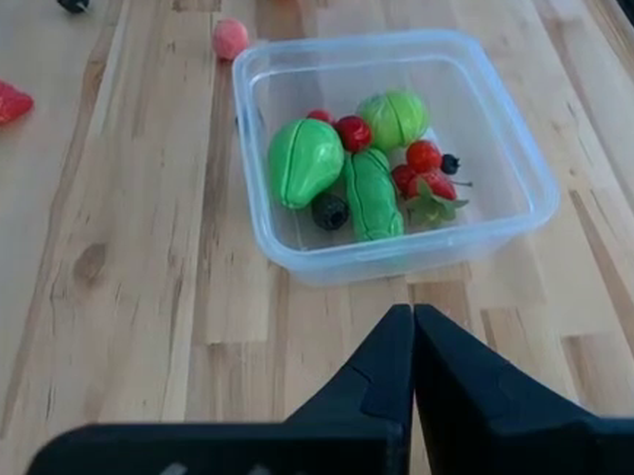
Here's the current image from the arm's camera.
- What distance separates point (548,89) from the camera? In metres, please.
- about 0.401 m
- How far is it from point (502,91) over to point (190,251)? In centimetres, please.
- about 23.1 cm
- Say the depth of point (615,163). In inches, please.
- about 14.0 in
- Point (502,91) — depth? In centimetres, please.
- about 30.3 cm
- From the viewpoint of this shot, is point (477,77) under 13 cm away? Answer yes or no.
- no
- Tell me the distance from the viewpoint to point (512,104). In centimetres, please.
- about 29.6 cm
